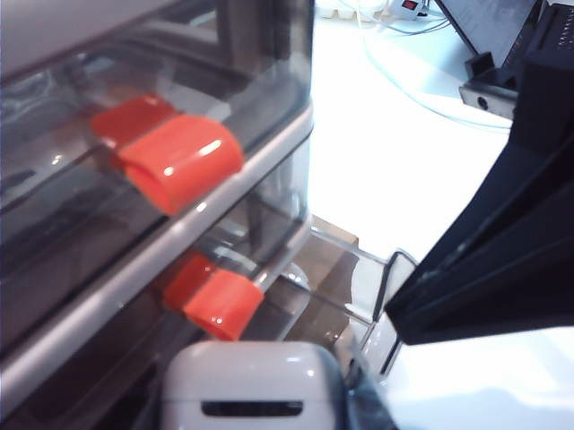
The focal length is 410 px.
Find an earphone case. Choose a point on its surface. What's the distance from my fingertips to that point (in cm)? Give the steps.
Where the fingertips would meet: pixel (254, 379), depth ~ 9.5 cm
Earphone case: pixel (251, 390), depth ~ 8.7 cm
Ahead = object depth - fingertip depth = 8.7 - 9.5 = -0.8 cm
Right of the fingertips ~ 0.0 cm
Down from the fingertips ~ -0.1 cm
Straight-line distance = sqrt(ahead**2 + right**2 + down**2) = sqrt((-0.8)**2 + 0.0**2 + (-0.1)**2) = 0.8 cm
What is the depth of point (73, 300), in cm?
8.0
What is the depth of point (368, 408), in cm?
8.0
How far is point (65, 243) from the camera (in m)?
0.075
